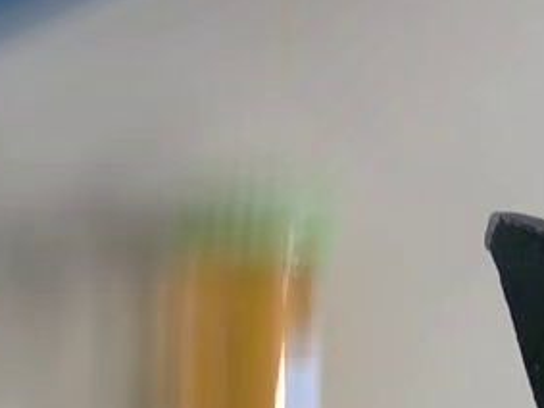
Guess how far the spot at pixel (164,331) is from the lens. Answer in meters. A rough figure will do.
Approximately 0.17 m

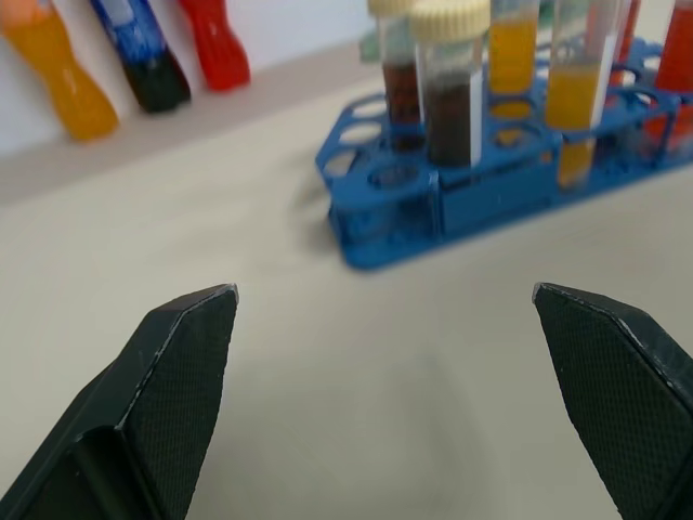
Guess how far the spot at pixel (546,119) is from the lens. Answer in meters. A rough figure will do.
Approximately 0.23 m

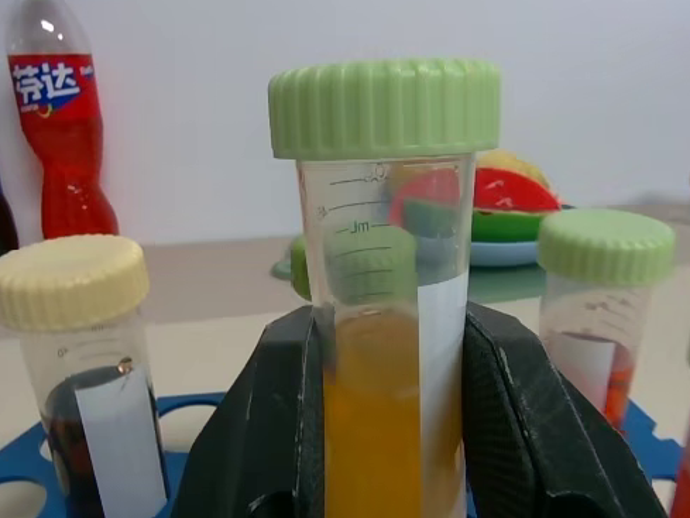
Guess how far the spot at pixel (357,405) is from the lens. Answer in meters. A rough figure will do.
Approximately 0.08 m

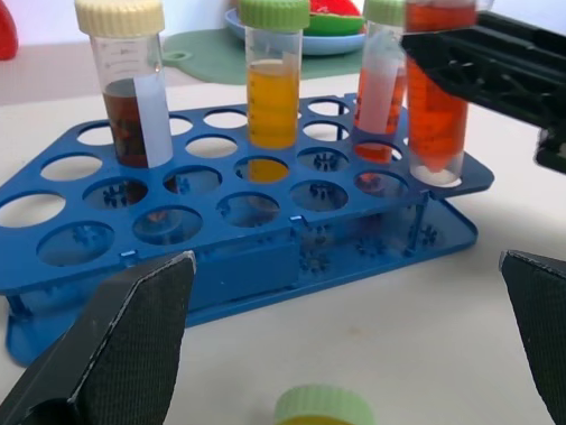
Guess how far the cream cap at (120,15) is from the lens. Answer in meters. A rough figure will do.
Approximately 0.19 m

